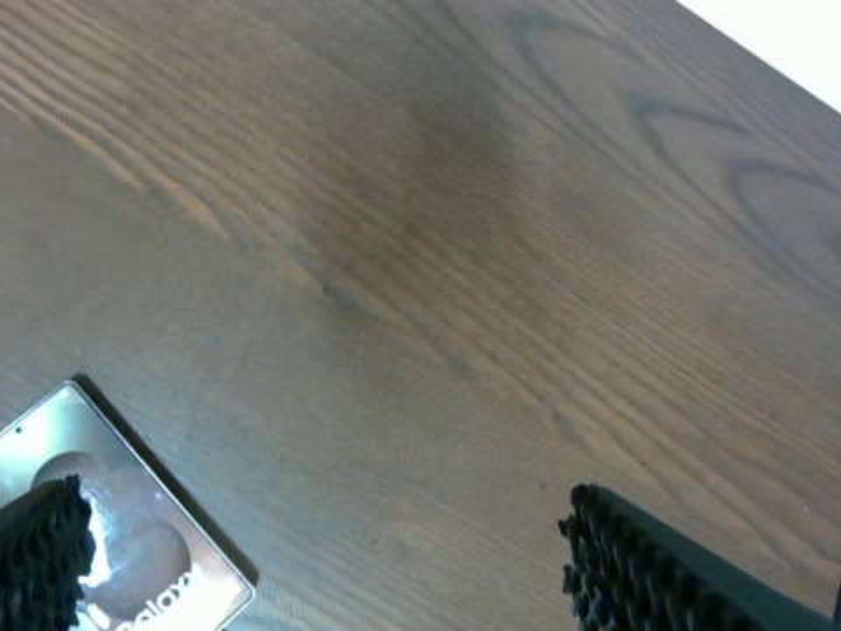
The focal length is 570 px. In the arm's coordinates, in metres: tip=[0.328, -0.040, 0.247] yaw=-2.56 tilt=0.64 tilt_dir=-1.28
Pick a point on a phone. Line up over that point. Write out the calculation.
Phone: at (163, 584)
Going straight down, the gripper lands at: (249, 434)
Gap right in the image ~ -0.046 m
Gap up in the image ~ -0.083 m
Image right, in the arm's axes = (cos(yaw), sin(yaw)) = (cos(-2.56), sin(-2.56)) = (-0.836, -0.549)
Image up, in the arm's axes = (-sin(yaw), cos(yaw)) = (0.549, -0.836)
Move = gap right * image right + gap up * image up = -0.046 * (-0.836, -0.549) + (-0.083) * (0.549, -0.836) = (-0.007, 0.095) m
Target = tip + move = (0.328, -0.040) + (-0.007, 0.095) = (0.321, 0.055) m
Distance to move = sqrt((-0.007)**2 + 0.095**2) = 0.095 m
Lined up before the move (within 0.02 m)? 0.095 >= 0.02, so no
